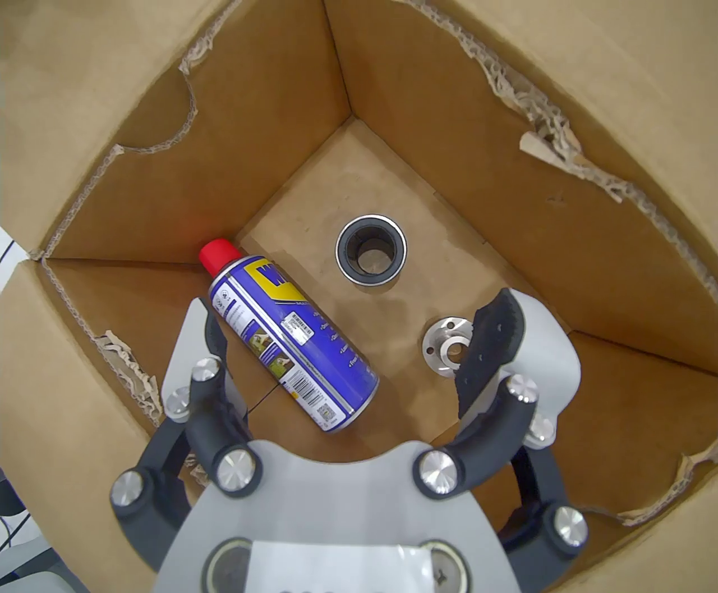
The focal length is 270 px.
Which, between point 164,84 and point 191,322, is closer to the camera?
point 191,322

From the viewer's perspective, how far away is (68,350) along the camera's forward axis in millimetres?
133

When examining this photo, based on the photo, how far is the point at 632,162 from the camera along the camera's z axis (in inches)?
3.40

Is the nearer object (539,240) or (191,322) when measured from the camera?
(191,322)

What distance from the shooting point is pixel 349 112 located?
0.250m

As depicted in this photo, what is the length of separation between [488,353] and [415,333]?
0.562 feet

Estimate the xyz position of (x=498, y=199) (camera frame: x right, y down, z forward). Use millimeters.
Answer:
(98, -58, 170)

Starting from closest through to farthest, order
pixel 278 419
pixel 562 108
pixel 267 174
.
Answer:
pixel 562 108, pixel 278 419, pixel 267 174

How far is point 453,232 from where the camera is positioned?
0.806 ft

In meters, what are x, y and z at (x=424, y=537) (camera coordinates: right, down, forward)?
(0.014, 0.046, 0.047)

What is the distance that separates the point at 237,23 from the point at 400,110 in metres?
0.108

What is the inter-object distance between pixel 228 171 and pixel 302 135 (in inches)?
2.84

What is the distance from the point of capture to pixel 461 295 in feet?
0.808

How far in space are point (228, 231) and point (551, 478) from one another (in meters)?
0.285

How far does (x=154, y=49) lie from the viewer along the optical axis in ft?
0.387

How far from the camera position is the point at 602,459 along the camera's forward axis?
0.128 metres

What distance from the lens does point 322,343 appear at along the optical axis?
0.215 meters

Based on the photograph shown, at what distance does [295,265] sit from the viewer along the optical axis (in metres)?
0.272

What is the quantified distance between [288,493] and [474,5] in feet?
0.538

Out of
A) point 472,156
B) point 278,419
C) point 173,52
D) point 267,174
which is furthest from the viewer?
point 267,174

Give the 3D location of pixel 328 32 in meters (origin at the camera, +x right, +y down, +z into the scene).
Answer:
(-0.013, -0.166, 0.163)

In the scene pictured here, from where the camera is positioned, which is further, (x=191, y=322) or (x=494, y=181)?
(x=494, y=181)
